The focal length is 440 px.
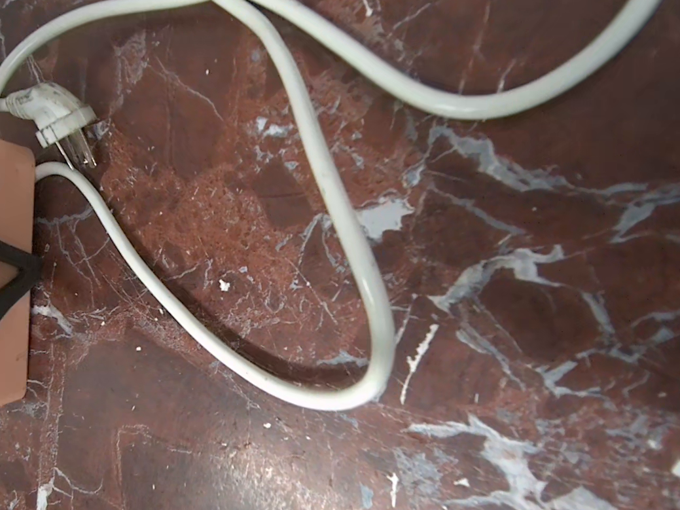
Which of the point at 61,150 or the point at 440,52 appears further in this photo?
the point at 61,150

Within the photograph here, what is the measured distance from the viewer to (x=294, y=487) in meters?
0.19

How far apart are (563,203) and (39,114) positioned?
246mm

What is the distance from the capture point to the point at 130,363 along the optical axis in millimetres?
224

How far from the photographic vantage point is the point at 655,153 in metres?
0.17

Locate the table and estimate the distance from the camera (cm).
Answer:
[559,455], 16.8 cm

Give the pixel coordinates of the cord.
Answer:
(326, 180)

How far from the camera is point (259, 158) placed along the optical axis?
0.21m

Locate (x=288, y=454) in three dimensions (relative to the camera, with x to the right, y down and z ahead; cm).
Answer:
(-2.3, 8.5, 19.4)

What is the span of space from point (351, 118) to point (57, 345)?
0.698ft

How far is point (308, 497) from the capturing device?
0.621ft

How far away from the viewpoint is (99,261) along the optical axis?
236 mm

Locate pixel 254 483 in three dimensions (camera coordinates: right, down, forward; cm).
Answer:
(-4.0, 10.1, 19.7)

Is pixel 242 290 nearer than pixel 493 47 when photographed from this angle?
No

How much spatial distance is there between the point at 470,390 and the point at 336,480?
0.07m

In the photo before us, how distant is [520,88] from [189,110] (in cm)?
14.4

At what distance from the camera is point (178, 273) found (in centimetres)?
21.9

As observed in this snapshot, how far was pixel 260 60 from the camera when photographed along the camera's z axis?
0.21 metres

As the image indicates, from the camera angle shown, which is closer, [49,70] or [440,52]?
[440,52]
